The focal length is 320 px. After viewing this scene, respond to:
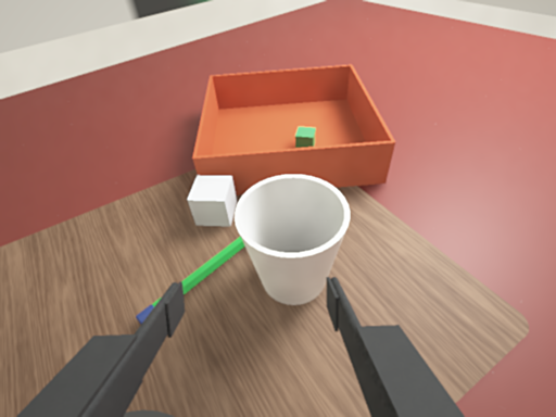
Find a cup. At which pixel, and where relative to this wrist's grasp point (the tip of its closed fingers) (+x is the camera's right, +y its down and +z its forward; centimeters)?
[292, 228], offset (2.3, -2.3, 11.9)

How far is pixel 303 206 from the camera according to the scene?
0.254 m

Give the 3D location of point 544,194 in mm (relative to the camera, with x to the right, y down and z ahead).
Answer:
(264, -13, 322)

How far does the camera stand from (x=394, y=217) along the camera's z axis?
1.017 ft

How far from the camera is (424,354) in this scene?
0.221m

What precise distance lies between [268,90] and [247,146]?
107 mm

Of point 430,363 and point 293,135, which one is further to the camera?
point 293,135

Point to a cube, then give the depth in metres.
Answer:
(305,137), 0.373 metres

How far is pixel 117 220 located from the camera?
326 mm

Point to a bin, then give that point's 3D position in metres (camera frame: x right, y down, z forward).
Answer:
(276, 119), at (-0.002, -0.121, 0.443)

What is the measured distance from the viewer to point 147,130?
17.62 inches

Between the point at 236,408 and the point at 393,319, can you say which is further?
the point at 393,319

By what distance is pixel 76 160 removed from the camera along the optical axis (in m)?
0.407

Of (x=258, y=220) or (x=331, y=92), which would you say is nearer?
(x=258, y=220)

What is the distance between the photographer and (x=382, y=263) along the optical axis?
0.274 metres

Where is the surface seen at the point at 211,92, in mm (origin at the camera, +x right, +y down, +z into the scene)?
(-87, -150, 421)

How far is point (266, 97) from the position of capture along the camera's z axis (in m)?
0.463

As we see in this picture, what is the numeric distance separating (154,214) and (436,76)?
0.475 m

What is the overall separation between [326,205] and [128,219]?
206 mm

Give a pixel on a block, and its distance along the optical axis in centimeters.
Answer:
(213, 200), 29.0 centimeters

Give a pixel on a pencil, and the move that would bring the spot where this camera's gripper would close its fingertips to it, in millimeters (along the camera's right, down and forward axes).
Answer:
(201,273), offset (-52, 13, 114)

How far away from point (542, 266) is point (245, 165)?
0.268m
